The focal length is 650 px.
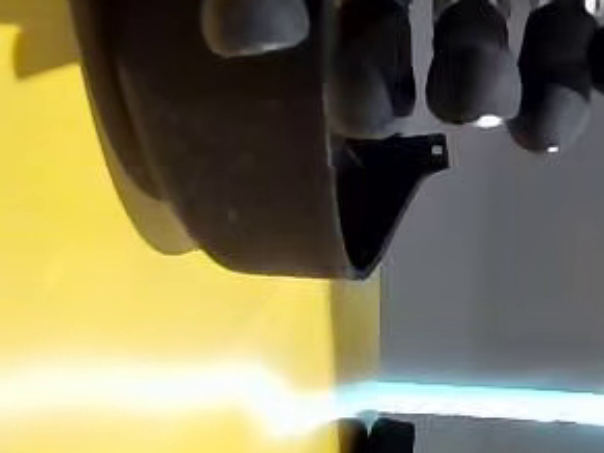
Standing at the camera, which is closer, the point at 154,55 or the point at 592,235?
the point at 154,55

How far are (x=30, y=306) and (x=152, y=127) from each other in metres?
0.044

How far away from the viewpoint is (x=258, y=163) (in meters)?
0.149

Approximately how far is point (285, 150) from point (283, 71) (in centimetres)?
1.8

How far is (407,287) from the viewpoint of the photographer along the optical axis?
76.4 cm

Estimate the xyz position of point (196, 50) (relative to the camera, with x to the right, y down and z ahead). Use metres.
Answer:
(-0.022, -0.037, 0.140)

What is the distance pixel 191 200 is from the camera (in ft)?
0.520

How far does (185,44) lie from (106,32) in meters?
0.018

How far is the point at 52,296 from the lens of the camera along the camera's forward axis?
0.142 metres

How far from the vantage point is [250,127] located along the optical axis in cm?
14.5

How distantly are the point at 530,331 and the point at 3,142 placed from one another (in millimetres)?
707

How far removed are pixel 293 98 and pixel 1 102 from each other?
52mm

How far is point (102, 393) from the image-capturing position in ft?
0.535

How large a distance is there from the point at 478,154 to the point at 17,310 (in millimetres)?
630

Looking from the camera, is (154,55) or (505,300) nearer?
(154,55)

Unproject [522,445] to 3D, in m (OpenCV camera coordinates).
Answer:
(0.265, 0.264, 0.776)

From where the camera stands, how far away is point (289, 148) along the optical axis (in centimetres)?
14.5

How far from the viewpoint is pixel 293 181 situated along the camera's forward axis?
149mm

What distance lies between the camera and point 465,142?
704 millimetres

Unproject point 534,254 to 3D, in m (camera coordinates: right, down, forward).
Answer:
(0.265, 0.033, 0.715)
